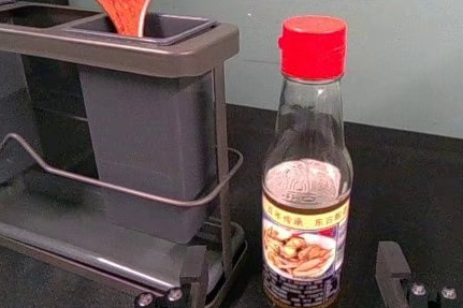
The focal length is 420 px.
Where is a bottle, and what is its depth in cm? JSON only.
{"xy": [308, 165], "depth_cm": 19.7}
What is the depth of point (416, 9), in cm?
69.5
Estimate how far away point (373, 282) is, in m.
0.27
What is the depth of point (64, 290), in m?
0.26
